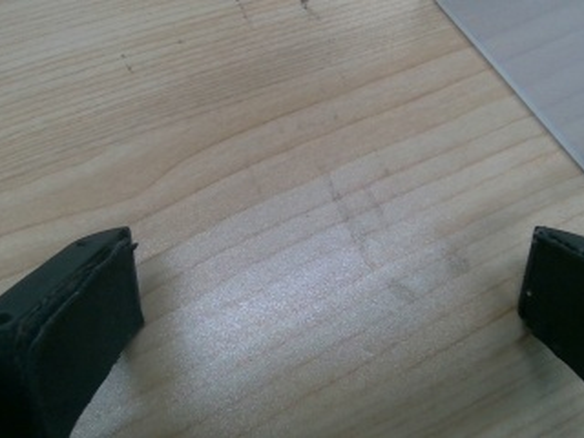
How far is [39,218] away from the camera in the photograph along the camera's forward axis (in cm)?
10.7

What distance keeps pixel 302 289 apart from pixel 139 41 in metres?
0.099

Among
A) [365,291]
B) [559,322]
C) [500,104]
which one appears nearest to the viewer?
[559,322]

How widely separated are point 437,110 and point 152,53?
0.303ft

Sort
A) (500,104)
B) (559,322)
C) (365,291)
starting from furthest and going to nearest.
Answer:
(500,104)
(365,291)
(559,322)

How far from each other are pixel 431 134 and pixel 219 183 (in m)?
0.063

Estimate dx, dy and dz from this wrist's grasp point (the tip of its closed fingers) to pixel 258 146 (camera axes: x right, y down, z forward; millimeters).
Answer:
(-17, -28, 1)

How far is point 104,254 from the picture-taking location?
7.3 centimetres

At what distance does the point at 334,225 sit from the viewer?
4.15 inches

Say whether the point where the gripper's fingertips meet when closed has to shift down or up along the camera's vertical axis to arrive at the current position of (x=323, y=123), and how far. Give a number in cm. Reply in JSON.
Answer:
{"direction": "up", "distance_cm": 3.6}

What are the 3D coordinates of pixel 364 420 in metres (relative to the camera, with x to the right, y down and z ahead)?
(0.016, 0.045, 0.088)

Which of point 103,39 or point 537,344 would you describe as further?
point 103,39

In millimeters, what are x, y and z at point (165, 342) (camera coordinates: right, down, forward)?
(-31, 30, 94)

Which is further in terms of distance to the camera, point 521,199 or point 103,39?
point 103,39

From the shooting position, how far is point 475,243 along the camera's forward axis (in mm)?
103

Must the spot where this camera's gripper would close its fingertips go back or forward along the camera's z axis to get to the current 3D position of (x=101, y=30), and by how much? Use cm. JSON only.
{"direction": "forward", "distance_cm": 1.9}

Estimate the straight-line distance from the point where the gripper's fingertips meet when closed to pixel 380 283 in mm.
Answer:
22

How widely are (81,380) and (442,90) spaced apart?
0.393 ft

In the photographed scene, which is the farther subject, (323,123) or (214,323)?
(323,123)

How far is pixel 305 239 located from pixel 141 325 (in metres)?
0.046

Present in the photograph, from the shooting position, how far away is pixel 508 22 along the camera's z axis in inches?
5.23

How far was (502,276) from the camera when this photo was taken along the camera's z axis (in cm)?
10.0

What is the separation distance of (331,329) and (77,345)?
55mm

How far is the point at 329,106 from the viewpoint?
0.120m

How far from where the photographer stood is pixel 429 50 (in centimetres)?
12.8

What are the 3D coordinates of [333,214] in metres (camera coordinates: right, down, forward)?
(0.011, -0.001, 0.107)

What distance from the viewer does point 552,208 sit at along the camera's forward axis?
10.7cm
